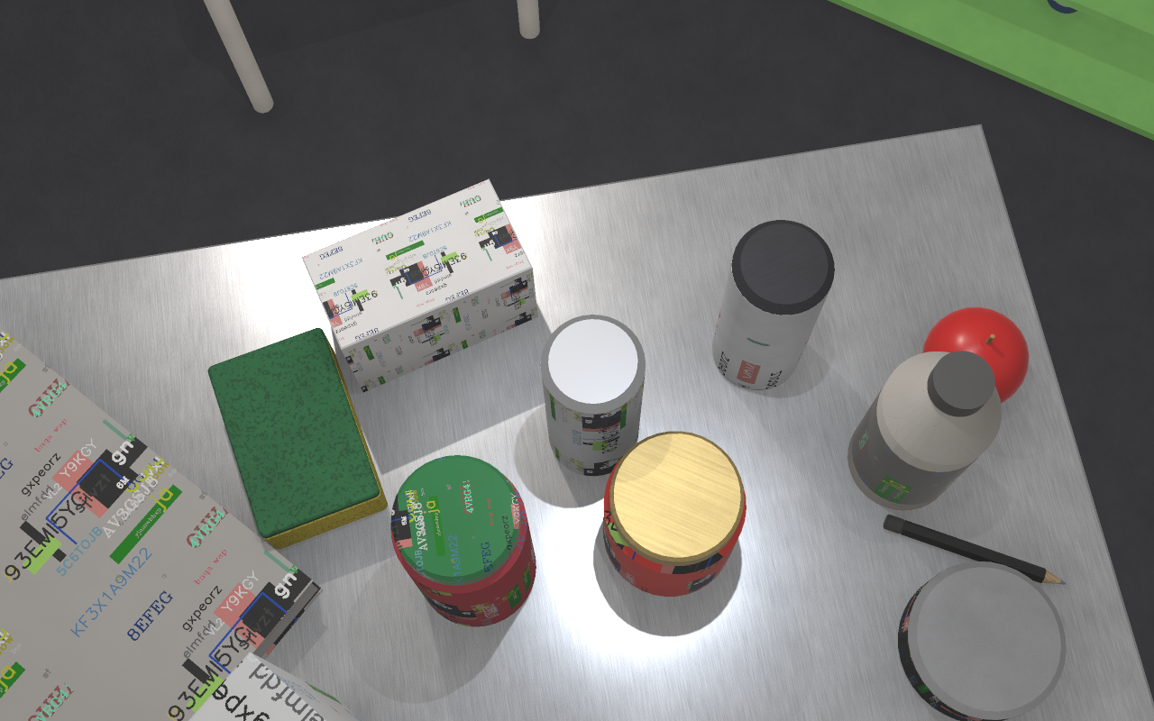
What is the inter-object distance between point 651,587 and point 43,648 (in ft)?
1.095

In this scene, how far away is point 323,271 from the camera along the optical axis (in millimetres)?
771

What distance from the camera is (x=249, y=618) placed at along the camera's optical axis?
2.486ft

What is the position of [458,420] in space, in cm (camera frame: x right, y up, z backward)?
(-7.1, -3.6, -82.4)

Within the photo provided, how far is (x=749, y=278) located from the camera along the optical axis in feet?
2.318

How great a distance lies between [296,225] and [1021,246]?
95.1 cm

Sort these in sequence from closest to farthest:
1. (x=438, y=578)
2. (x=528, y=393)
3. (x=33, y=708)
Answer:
(x=438, y=578) < (x=33, y=708) < (x=528, y=393)

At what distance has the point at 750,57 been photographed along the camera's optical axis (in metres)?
1.898

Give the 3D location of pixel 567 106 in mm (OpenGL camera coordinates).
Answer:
(-13, 345, -1877)

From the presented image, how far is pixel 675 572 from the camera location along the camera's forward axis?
71.5 cm

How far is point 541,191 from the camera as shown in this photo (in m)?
1.836

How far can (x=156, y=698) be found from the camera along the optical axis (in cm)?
74.4

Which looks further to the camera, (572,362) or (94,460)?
(94,460)

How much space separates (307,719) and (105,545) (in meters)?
0.264

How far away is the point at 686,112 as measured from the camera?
6.141 ft

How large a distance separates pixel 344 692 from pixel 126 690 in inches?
4.59
